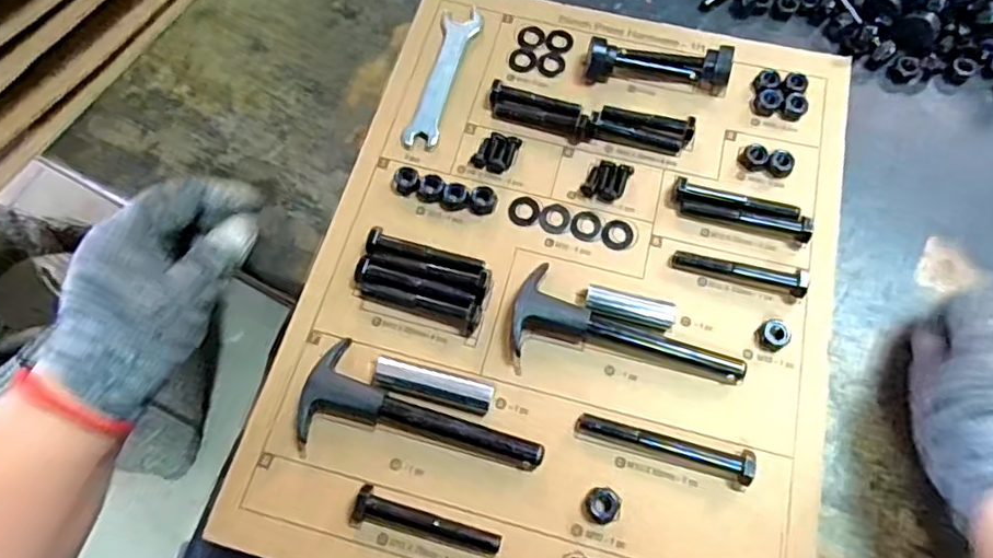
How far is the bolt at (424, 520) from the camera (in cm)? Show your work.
Edge pixels: (354, 502), (502, 537)
Actual size across the view ≈ 7.6 cm
Size in pixels = sqrt((502 - 354)^2 + (537 - 502)^2) = 152 px
Focal length ≈ 650 px
Distance = focal length * actual size / size in pixels = 650 * 7.6 / 152 = 32.5 cm
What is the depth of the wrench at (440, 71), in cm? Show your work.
Edge pixels: (474, 8), (425, 148)
Actual size across the view ≈ 10.1 cm
Size in pixels = sqrt((474 - 425)^2 + (148 - 8)^2) = 148 px
Distance = focal length * actual size / size in pixels = 650 * 10.1 / 148 = 44.4 cm
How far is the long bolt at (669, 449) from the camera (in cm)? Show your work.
Edge pixels: (580, 415), (755, 473)
Actual size across the view ≈ 9.8 cm
Size in pixels = sqrt((755 - 580)^2 + (473 - 415)^2) = 184 px
Distance = focal length * actual size / size in pixels = 650 * 9.8 / 184 = 34.6 cm
